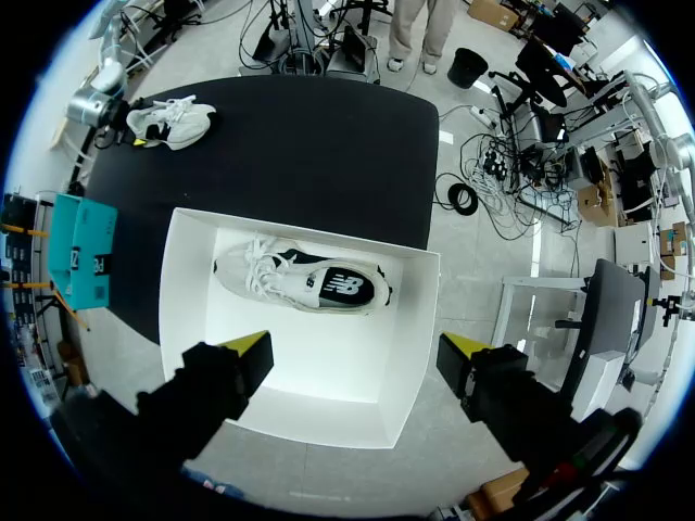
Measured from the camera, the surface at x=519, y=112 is 109 centimetres away.
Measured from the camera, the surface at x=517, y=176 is 118 centimetres away.
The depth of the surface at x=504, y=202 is 124 centimetres.
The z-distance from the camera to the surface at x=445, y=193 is 122 centimetres.
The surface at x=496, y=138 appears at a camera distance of 125 centimetres.
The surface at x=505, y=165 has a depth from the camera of 122 centimetres.
